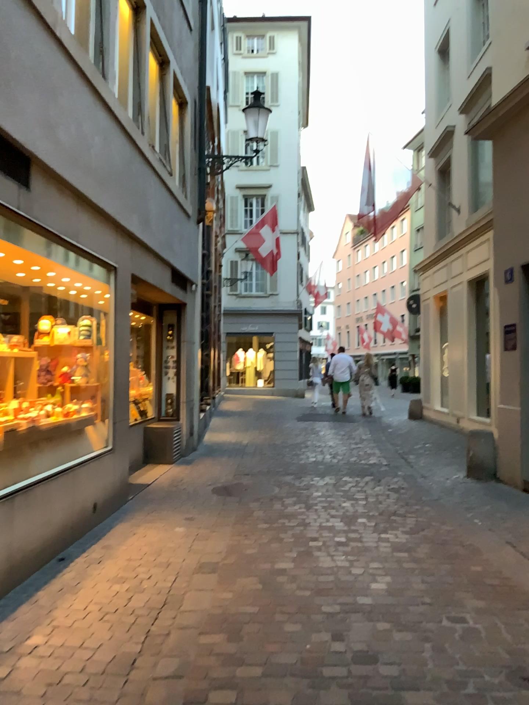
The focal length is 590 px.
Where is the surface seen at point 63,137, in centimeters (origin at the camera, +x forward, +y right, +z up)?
(397, -134, 139)

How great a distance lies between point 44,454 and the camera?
4035 mm

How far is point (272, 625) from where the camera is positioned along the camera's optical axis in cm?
300

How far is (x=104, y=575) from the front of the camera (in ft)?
12.0

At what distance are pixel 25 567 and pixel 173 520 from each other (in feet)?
4.95

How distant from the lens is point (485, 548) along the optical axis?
4.28m

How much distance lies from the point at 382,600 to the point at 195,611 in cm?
104

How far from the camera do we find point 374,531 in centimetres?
461

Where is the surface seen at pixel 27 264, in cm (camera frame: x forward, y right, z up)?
(437, -174, 60)

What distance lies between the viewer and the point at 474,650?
2754mm

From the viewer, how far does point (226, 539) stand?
4.42 meters

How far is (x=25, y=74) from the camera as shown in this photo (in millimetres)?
3416

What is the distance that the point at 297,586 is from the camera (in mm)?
3500

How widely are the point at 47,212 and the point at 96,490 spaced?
7.82 ft

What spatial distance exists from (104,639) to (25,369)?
225 centimetres

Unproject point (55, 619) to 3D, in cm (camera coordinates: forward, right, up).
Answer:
(302, -107, -141)
